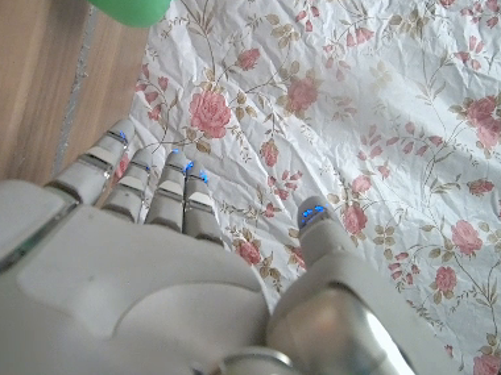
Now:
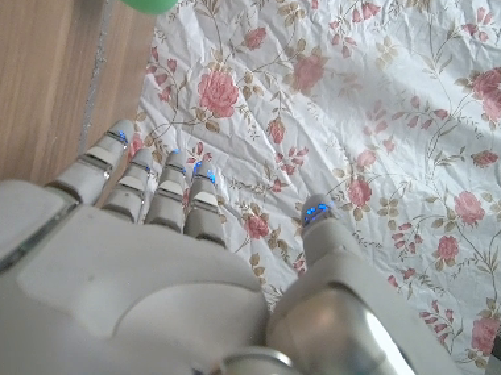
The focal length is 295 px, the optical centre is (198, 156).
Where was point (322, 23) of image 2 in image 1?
[316, 45]
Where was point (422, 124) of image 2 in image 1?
[417, 150]
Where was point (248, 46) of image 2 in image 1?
[241, 67]
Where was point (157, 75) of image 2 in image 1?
[147, 93]
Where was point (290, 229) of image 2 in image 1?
[283, 257]
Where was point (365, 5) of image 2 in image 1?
[359, 30]
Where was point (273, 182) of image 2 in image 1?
[266, 206]
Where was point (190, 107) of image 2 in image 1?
[181, 126]
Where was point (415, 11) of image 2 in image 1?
[409, 37]
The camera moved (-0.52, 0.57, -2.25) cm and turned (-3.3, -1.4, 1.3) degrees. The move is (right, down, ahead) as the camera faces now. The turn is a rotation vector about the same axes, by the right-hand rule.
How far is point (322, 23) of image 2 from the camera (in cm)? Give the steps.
Match in image 1: (316, 45)
Lens distortion: small, but non-square pixels can throw off triangulation
Depth by eye ≈ 53.8 cm
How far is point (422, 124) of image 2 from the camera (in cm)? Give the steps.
Match in image 1: (417, 150)
Lens distortion: small
With the camera's turn undone = (417, 150) rotated by (3.3, 1.4, -1.3) degrees = (429, 128)
Disparity in x = 429 − 422 = 7 px, too small to triangulate
Depth by eye ≈ 56.7 cm
